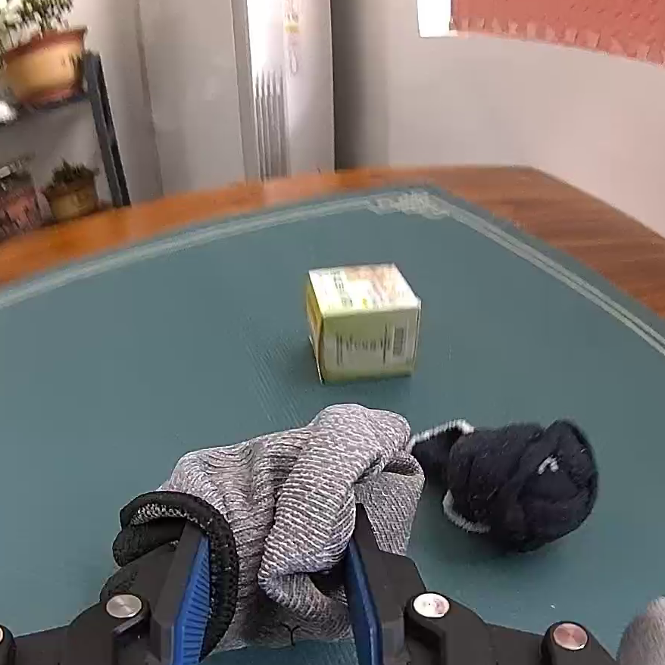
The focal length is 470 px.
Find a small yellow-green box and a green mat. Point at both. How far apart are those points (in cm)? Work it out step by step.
Small yellow-green box: pixel (364, 323), depth ≈ 22.4 cm
Green mat: pixel (7, 439), depth ≈ 23.6 cm
Gap across the image ≈ 20.7 cm
Depth gap = 23.6 − 22.4 = 1.2 cm
Total distance = √(gap across the image² + depth gap²) = √(20.7² + 1.2²) = 20.7 cm
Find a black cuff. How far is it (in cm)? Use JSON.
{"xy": [218, 555], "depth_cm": 10.4}
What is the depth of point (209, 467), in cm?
12.5
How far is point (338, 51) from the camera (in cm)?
118.5
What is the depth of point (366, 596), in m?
0.081
